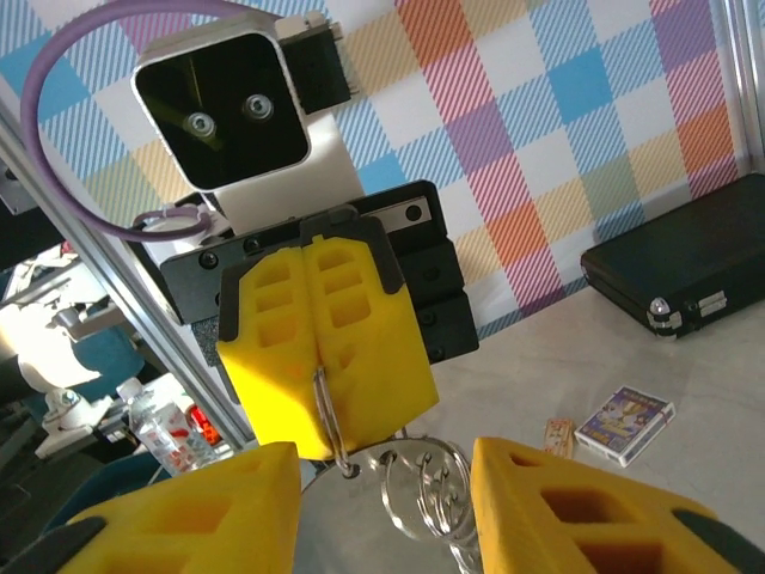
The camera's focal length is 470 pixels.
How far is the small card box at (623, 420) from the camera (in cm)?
47.8
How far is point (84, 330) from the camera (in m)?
0.908
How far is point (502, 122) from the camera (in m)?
0.729
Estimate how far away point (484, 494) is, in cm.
8.3
